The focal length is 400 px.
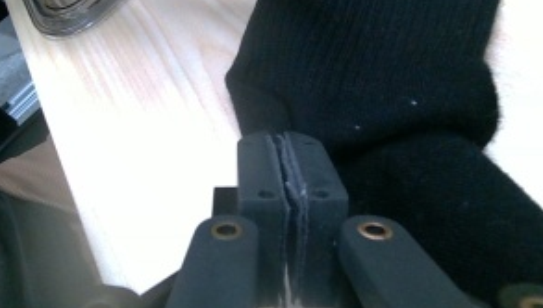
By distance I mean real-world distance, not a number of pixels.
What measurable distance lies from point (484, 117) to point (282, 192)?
5.2cm

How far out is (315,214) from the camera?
7.4 cm

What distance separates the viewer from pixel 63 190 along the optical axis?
0.846 ft

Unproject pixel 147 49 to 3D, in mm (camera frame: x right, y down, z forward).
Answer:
(-50, -42, 158)

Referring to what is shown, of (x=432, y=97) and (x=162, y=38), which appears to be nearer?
(x=432, y=97)

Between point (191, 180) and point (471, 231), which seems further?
point (191, 180)

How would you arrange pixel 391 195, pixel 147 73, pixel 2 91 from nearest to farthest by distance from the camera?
pixel 391 195 < pixel 147 73 < pixel 2 91

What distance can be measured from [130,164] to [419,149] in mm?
96

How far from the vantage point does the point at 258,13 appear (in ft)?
0.461

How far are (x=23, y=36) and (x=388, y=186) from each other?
7.66 inches

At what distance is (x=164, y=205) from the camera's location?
12.9cm

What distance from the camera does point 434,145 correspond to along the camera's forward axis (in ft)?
0.285

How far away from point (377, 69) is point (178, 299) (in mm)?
73

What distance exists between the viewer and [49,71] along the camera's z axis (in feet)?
0.571

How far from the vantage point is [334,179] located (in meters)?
0.080

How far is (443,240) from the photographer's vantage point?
0.265 feet

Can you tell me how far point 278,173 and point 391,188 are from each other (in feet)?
0.081

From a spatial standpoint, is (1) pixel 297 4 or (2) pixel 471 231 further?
(1) pixel 297 4

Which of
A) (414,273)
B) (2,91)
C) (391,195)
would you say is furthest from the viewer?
(2,91)

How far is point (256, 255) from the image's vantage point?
6.3 centimetres

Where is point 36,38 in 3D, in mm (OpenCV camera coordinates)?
(-116, -57, 188)

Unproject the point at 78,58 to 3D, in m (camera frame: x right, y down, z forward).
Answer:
(-0.085, -0.042, 0.170)

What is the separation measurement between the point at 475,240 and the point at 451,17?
0.179ft
